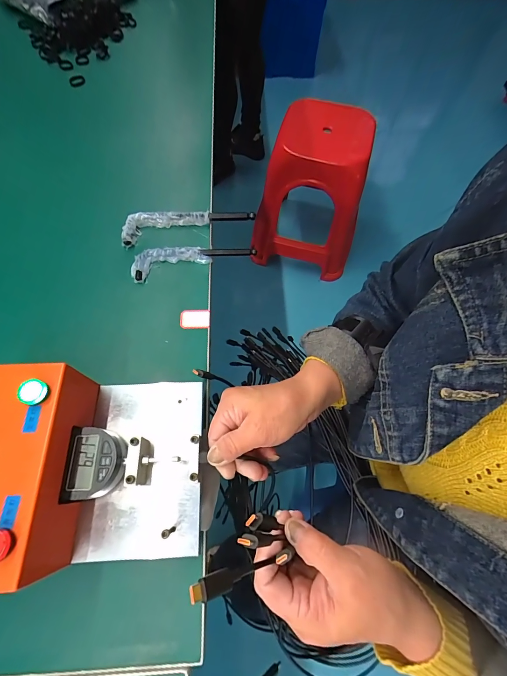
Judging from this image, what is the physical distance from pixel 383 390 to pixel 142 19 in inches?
36.75

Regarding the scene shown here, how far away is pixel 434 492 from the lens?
0.23 meters

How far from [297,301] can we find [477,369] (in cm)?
145.9

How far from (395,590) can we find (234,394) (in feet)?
0.57

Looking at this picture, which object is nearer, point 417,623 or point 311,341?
point 417,623

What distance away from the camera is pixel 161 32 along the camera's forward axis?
67.5 centimetres

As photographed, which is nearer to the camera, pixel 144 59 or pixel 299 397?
pixel 299 397

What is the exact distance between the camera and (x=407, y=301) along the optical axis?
302 mm

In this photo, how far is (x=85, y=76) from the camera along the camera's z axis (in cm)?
58.9

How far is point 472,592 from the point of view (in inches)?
6.84

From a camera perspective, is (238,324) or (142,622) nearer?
(142,622)

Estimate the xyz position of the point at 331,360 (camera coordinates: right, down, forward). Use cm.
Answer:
(7.7, 2.2, 30.1)

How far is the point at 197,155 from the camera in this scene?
535 millimetres

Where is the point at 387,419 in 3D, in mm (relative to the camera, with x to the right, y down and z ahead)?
(110, 67, 254)

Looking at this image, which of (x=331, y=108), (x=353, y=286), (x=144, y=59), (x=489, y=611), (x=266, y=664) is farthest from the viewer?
(x=353, y=286)

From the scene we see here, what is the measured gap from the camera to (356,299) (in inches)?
14.20

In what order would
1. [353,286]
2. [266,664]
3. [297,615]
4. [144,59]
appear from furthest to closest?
[353,286] > [144,59] > [266,664] > [297,615]

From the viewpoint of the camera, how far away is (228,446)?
255 mm

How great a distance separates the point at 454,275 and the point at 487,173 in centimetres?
7.8

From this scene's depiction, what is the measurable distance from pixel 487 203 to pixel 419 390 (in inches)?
5.16

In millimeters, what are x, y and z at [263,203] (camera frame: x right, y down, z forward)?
(36, -477, 1088)

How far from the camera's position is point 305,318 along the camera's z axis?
1697mm

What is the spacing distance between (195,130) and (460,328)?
0.54 m
